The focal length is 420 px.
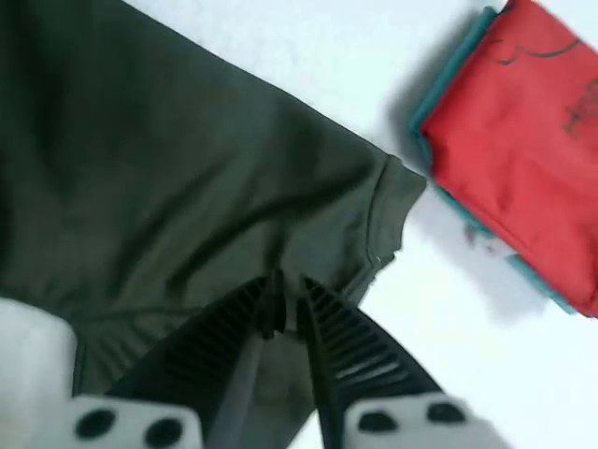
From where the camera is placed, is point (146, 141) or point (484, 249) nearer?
point (146, 141)

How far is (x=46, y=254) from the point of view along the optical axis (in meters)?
0.20

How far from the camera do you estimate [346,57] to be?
0.26m

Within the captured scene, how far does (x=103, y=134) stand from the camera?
0.699 feet

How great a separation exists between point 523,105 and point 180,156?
201 mm

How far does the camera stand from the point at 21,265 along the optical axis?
20.0 cm

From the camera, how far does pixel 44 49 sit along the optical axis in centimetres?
20.8

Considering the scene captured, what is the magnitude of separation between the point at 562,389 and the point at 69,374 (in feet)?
1.00

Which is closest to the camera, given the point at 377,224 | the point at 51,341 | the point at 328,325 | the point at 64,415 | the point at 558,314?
the point at 64,415

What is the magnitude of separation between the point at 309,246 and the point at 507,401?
0.569ft

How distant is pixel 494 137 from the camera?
0.801ft

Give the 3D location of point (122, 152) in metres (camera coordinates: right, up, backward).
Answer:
(-0.095, 0.037, -0.215)

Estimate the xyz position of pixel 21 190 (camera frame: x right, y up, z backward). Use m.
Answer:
(-0.137, 0.016, -0.201)

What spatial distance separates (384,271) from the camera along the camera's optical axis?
0.26 metres

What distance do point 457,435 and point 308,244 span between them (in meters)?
0.16

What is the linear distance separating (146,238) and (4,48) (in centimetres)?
11.4

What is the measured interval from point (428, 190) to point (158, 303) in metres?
0.17

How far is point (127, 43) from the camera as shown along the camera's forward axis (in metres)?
0.22

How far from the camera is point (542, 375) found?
0.29m

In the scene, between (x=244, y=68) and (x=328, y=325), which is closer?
(x=328, y=325)

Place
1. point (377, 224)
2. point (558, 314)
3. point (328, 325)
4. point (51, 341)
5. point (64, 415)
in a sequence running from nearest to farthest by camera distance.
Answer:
1. point (64, 415)
2. point (328, 325)
3. point (51, 341)
4. point (377, 224)
5. point (558, 314)

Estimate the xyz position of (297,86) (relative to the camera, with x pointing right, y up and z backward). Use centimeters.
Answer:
(-0.7, 8.1, -24.7)

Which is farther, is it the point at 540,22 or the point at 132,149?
the point at 540,22
